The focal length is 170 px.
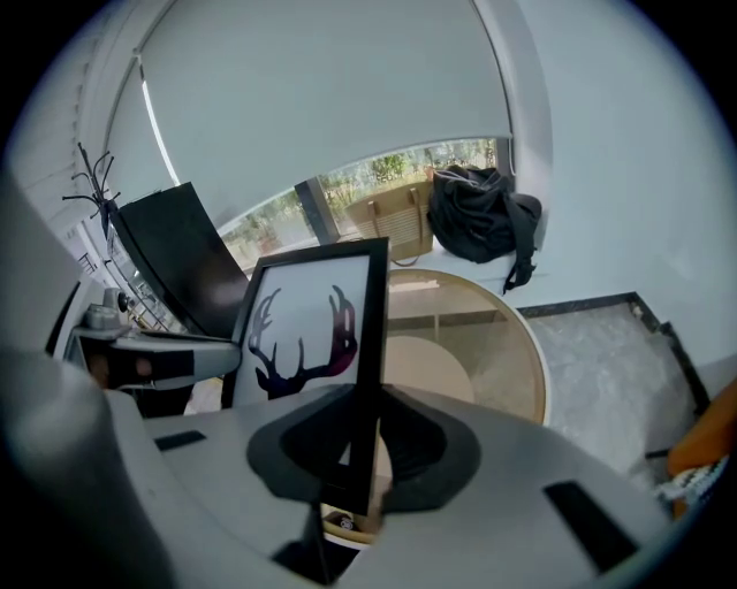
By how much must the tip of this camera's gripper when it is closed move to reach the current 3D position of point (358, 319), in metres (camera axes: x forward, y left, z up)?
(0.017, 0.001, 0.036)

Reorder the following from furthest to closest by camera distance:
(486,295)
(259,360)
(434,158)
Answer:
1. (434,158)
2. (486,295)
3. (259,360)

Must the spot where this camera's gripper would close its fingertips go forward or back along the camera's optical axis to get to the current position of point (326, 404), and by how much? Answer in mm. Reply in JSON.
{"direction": "back", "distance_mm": 33}

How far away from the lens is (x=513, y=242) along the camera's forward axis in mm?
443

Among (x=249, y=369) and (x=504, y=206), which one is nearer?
(x=249, y=369)

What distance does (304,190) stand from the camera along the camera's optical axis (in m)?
0.696

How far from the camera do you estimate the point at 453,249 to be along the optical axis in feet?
1.801

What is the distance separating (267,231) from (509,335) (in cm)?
159.7

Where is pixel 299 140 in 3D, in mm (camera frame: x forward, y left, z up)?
(520, 274, 603)

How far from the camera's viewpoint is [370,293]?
127 millimetres

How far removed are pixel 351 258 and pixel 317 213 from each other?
76.0cm

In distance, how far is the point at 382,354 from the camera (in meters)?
0.112

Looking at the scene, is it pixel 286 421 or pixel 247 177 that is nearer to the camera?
pixel 286 421

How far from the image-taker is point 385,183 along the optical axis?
2.750 ft

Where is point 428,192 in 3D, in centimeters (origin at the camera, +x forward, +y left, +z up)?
(51.2, -19.4, 34.0)

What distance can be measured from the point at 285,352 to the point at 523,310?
2.980ft

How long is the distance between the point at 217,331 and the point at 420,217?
0.956 meters

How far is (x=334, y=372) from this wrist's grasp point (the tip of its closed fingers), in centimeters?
2.1

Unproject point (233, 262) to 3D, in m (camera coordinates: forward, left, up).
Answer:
(0.720, 0.672, 0.159)

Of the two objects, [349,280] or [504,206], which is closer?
[349,280]

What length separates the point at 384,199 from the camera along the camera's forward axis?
54.3cm

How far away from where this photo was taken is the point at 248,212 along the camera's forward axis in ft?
2.494

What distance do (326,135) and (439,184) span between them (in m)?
0.467

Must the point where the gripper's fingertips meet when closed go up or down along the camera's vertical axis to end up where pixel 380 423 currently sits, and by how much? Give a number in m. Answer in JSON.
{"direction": "down", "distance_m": 0.031}

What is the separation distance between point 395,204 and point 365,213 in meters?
0.108

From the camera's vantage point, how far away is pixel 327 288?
13.7 cm

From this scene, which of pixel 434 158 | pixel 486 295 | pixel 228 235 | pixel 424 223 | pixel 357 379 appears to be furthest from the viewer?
pixel 228 235
